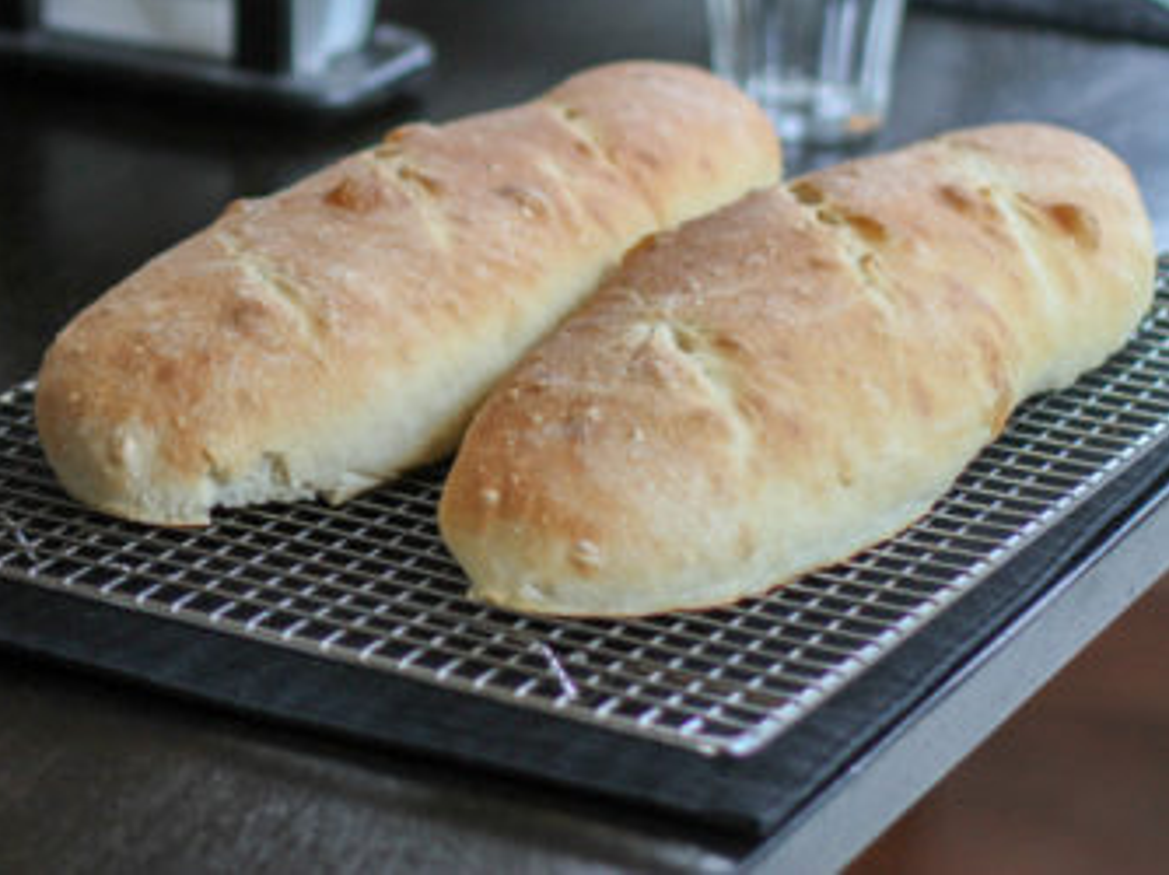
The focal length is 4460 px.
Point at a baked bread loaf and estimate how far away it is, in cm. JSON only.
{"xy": [379, 295], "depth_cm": 124.2}
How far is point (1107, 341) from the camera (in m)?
1.286
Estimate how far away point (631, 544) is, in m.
1.159
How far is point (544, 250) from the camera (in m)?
1.282
